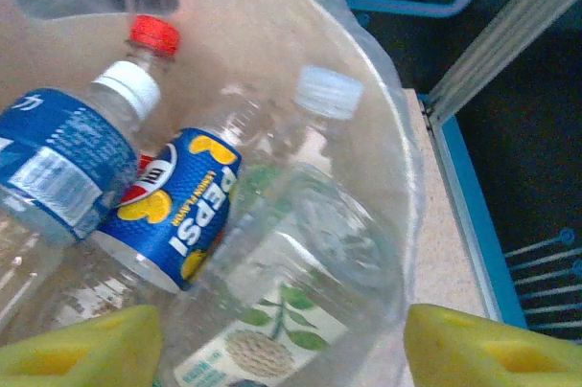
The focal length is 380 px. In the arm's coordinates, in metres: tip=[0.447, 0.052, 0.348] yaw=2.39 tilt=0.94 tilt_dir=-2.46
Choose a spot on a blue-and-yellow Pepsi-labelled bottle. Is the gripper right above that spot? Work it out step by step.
Blue-and-yellow Pepsi-labelled bottle: at (180, 210)
Spot straight below the gripper: (258, 337)
Gap right in the picture ≈ -0.035 m
Gap up in the picture ≈ 0.063 m
Picture right, in the arm's axes = (cos(yaw), sin(yaw)) = (cos(2.39), sin(2.39)) = (-0.731, 0.683)
Picture up, in the arm's axes = (-sin(yaw), cos(yaw)) = (-0.683, -0.731)
Move = gap right × picture right + gap up × picture up = -0.035 × (-0.731, 0.683) + 0.063 × (-0.683, -0.731) = (-0.017, -0.070) m
Target = tip + move = (0.447, 0.052) + (-0.017, -0.070) = (0.430, -0.018) m
Distance to move = √((-0.017)² + (-0.070)²) = 0.072 m
Lined up (within 0.02 m)? 0.072 ≥ 0.02, so no
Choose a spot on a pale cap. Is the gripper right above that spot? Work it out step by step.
Pale cap: at (329, 93)
Spot straight below the gripper: (258, 337)
Gap right in the picture ≈ 0.034 m
Gap up in the picture ≈ 0.112 m
Picture right, in the arm's axes = (cos(yaw), sin(yaw)) = (cos(2.39), sin(2.39)) = (-0.731, 0.683)
Picture up, in the arm's axes = (-sin(yaw), cos(yaw)) = (-0.683, -0.731)
Move = gap right × picture right + gap up × picture up = 0.034 × (-0.731, 0.683) + 0.112 × (-0.683, -0.731) = (-0.101, -0.059) m
Target = tip + move = (0.447, 0.052) + (-0.101, -0.059) = (0.346, -0.007) m
Distance to move = √((-0.101)² + (-0.059)²) = 0.117 m
Lined up (within 0.02 m)? 0.117 ≥ 0.02, so no
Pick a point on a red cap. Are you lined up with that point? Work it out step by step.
Red cap: at (155, 34)
Spot straight below the gripper: (258, 337)
Gap right in the picture ≈ -0.063 m
Gap up in the picture ≈ 0.175 m
Picture right, in the arm's axes = (cos(yaw), sin(yaw)) = (cos(2.39), sin(2.39)) = (-0.731, 0.683)
Picture up, in the arm's axes = (-sin(yaw), cos(yaw)) = (-0.683, -0.731)
Move = gap right × picture right + gap up × picture up = -0.063 × (-0.731, 0.683) + 0.175 × (-0.683, -0.731) = (-0.073, -0.171) m
Target = tip + move = (0.447, 0.052) + (-0.073, -0.171) = (0.374, -0.119) m
Distance to move = √((-0.073)² + (-0.171)²) = 0.186 m
Lined up (within 0.02 m)? 0.186 ≥ 0.02, so no
